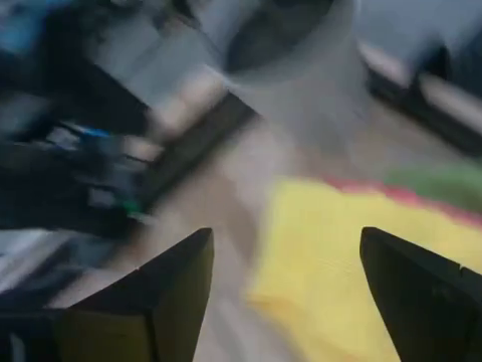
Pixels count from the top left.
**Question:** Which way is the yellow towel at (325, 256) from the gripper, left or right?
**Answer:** right

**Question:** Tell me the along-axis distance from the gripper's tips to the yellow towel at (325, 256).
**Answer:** 6.5 centimetres

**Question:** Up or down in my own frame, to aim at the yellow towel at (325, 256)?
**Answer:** down

